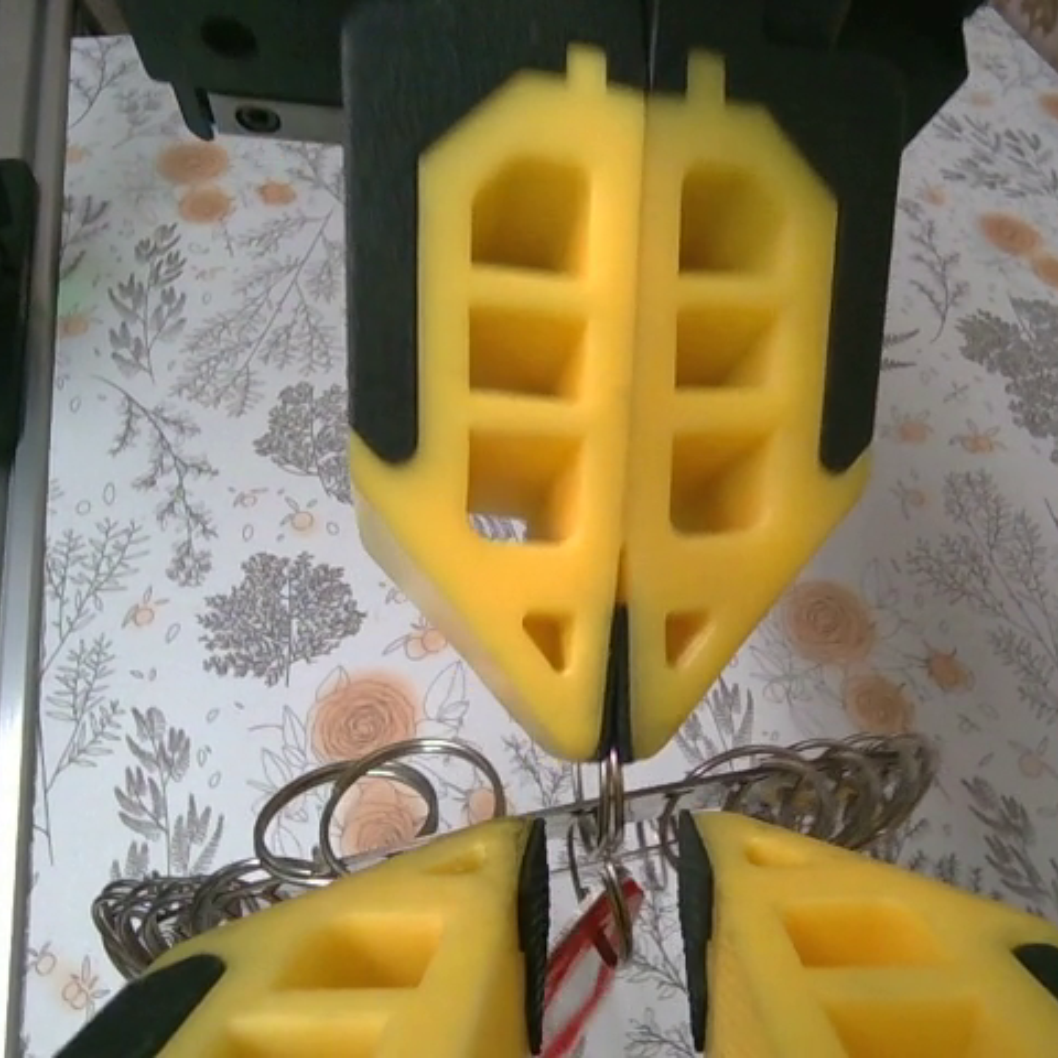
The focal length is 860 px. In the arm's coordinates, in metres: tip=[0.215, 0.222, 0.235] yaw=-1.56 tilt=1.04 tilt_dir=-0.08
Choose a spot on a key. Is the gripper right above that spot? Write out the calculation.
Key: pixel (583, 964)
Spot straight below the gripper: (516, 1027)
Error right in the image: about 0.021 m
Error up in the image: about 0.019 m
Image right, in the arm's axes = (cos(yaw), sin(yaw)) = (cos(-1.56), sin(-1.56)) = (0.011, -1.000)
Image up, in the arm's axes = (-sin(yaw), cos(yaw)) = (1.000, 0.011)
Move = error right * image right + error up * image up = 0.021 * (0.011, -1.000) + 0.019 * (1.000, 0.011) = (0.019, -0.021) m
Target = tip + move = (0.215, 0.222) + (0.019, -0.021) = (0.234, 0.201) m
Distance to move = sqrt(0.019^2 + (-0.021)^2) = 0.028 m
Lined up (within 0.02 m)? 0.028 >= 0.02, so no
